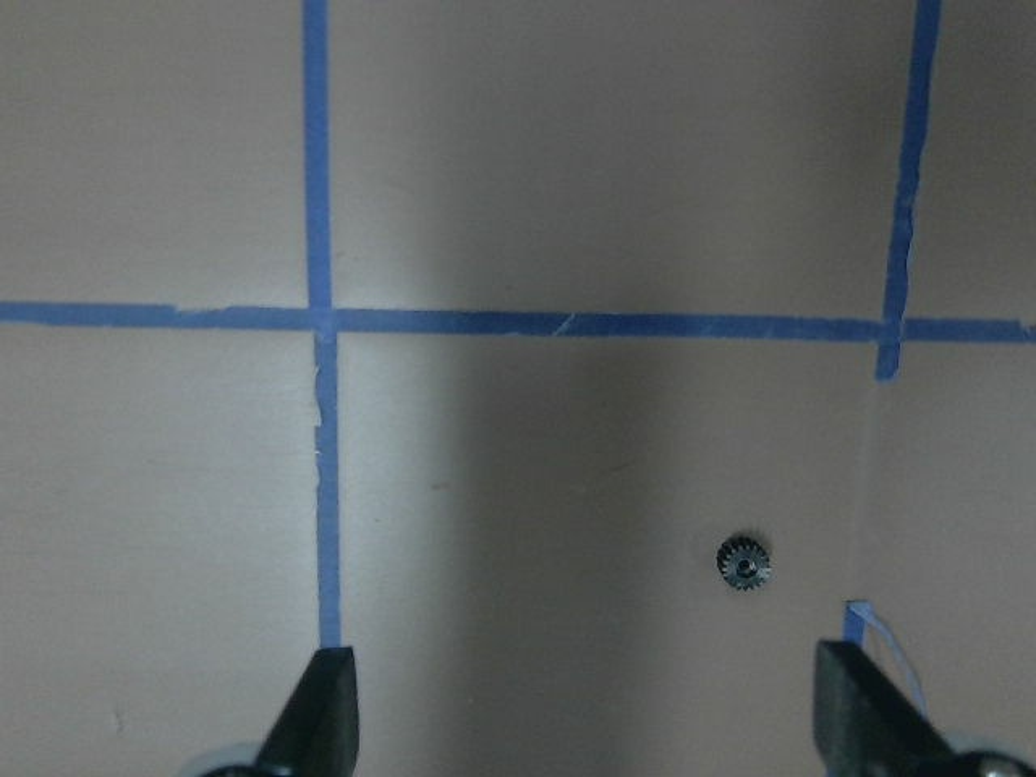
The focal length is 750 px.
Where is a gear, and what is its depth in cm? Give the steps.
Location: (742, 559)
Opposite edges: (723, 543), (764, 583)
Apparent size = sqrt((764 - 723)^2 + (583 - 543)^2) = 57 px
Actual size: about 2.5 cm
Distance = focal length * actual size / apparent size = 750 * 2.5 / 57 = 32.9 cm
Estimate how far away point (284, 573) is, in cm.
34.7
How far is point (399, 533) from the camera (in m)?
0.34
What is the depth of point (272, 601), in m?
0.35
